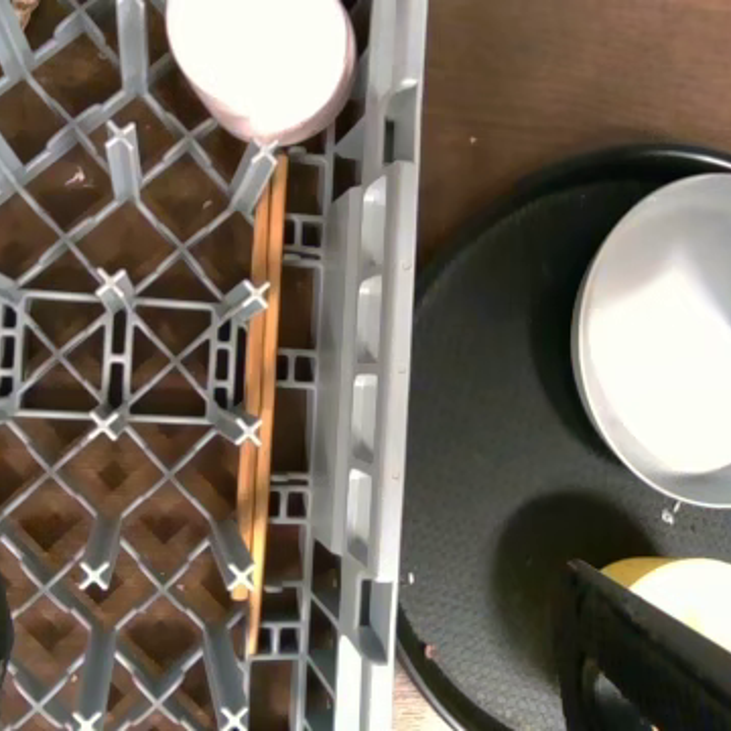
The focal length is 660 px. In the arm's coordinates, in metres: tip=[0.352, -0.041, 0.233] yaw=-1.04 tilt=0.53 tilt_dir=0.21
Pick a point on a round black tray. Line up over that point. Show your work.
Round black tray: at (522, 498)
Spot straight below the gripper: (196, 454)
Offset right in the image: about 0.181 m
Offset up in the image: about -0.027 m
Image right, in the arm's axes = (cos(yaw), sin(yaw)) = (cos(-1.04), sin(-1.04)) = (0.506, -0.862)
Image up, in the arm's axes = (-sin(yaw), cos(yaw)) = (0.862, 0.506)
Move = offset right * image right + offset up * image up = 0.181 * (0.506, -0.862) + (-0.027) * (0.862, 0.506) = (0.068, -0.170) m
Target = tip + move = (0.352, -0.041) + (0.068, -0.170) = (0.420, -0.211) m
Distance to move = sqrt(0.068^2 + (-0.170)^2) = 0.183 m
Lined up before the move (within 0.02 m)? 0.183 >= 0.02, so no
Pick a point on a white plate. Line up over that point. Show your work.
White plate: at (721, 427)
Spot straight below the gripper: (196, 454)
Offset right in the image: about 0.308 m
Offset up in the image: about 0.012 m
Image right, in the arm's axes = (cos(yaw), sin(yaw)) = (cos(-1.04), sin(-1.04)) = (0.506, -0.862)
Image up, in the arm's axes = (-sin(yaw), cos(yaw)) = (0.862, 0.506)
Move = offset right * image right + offset up * image up = 0.308 * (0.506, -0.862) + 0.012 * (0.862, 0.506) = (0.166, -0.259) m
Target = tip + move = (0.352, -0.041) + (0.166, -0.259) = (0.518, -0.300) m
Distance to move = sqrt(0.166^2 + (-0.259)^2) = 0.308 m
Lined up before the move (within 0.02 m)? 0.308 >= 0.02, so no
